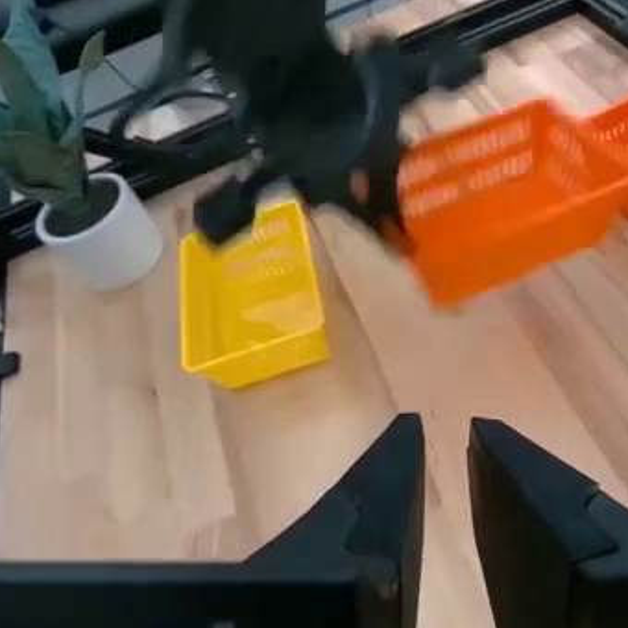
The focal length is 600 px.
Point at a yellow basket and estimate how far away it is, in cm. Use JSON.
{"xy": [253, 316], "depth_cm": 54.0}
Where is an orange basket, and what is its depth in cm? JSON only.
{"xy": [512, 183], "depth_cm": 51.6}
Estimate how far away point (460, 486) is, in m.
0.411
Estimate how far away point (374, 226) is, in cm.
37.1
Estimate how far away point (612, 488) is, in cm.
38.9
